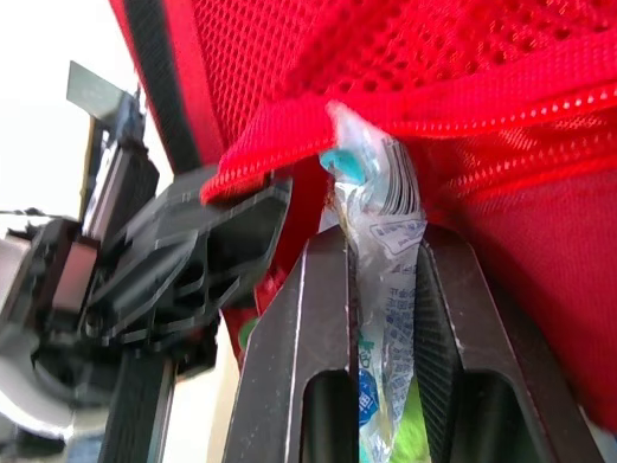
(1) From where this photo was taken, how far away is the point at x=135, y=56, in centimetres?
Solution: 16.8 cm.
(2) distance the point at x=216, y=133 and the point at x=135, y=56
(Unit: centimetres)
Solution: 5.3 cm.
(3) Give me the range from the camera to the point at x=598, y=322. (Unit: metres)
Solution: 0.069 m.
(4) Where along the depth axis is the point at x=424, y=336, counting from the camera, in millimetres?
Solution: 73 mm.
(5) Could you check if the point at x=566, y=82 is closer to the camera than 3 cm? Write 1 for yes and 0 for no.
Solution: 0
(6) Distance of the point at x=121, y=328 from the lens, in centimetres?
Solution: 11.7 cm.
